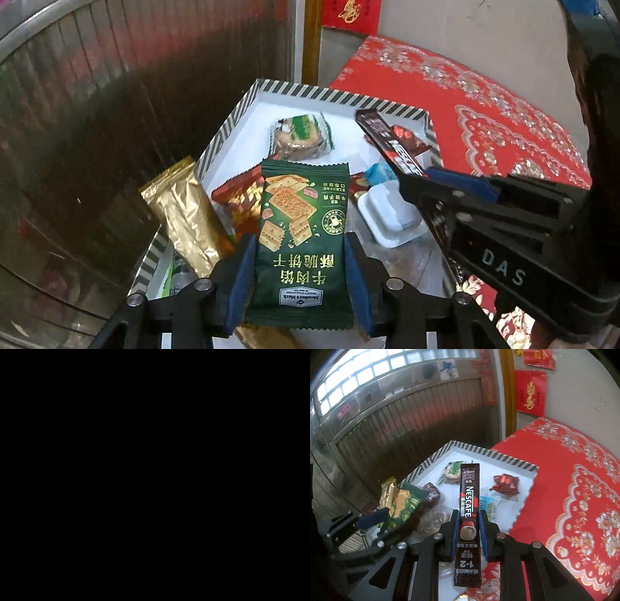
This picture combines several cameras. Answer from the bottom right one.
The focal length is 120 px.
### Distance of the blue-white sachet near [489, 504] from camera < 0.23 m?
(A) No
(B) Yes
B

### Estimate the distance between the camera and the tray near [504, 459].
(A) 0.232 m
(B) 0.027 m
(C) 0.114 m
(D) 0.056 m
A

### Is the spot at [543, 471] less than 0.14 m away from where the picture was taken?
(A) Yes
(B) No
B

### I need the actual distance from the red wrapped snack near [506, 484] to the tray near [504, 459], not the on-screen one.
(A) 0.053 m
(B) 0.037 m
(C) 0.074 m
C

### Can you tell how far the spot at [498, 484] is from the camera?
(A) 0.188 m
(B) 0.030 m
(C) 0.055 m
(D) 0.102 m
A

